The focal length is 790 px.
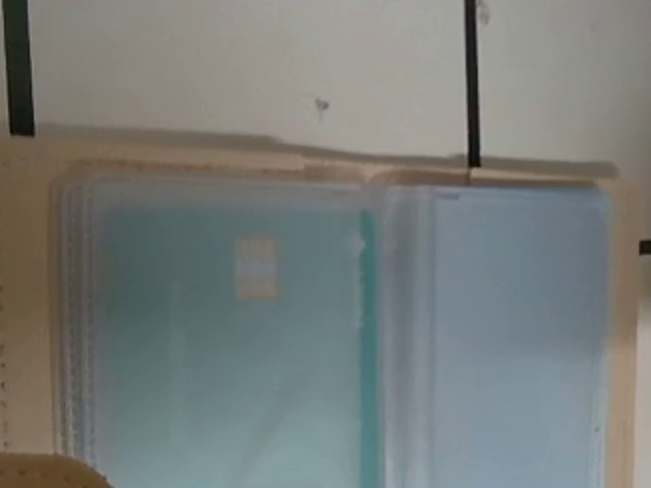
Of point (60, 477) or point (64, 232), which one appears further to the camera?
point (64, 232)

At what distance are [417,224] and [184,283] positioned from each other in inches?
2.06

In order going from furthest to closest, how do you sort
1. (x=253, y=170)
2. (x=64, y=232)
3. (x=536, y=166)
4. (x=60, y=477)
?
1. (x=536, y=166)
2. (x=253, y=170)
3. (x=64, y=232)
4. (x=60, y=477)

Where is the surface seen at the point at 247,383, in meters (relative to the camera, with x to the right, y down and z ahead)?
(-0.014, 0.025, 0.139)

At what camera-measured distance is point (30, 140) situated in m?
0.12

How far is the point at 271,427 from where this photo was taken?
14.2 cm

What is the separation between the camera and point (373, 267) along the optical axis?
15.5 centimetres

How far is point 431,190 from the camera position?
16.5cm

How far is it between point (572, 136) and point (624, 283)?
0.04 meters

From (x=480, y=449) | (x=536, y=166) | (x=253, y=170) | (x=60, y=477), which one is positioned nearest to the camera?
(x=60, y=477)

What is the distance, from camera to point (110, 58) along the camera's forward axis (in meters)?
0.13

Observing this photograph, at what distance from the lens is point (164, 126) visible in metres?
0.14

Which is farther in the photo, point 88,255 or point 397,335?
point 397,335

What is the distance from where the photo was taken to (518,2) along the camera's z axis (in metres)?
0.19

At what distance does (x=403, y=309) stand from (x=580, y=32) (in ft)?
0.31

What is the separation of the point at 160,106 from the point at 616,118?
12.8 cm

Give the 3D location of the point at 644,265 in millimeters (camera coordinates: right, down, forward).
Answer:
(87, 6, 217)

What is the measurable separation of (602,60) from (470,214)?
6.9cm

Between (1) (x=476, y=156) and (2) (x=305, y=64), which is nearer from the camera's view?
(2) (x=305, y=64)

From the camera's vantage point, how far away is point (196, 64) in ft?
0.47

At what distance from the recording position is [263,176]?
0.15m

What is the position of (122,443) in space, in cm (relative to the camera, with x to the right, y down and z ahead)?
(-3.3, 3.3, 12.7)

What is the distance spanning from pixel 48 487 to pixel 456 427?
0.307ft
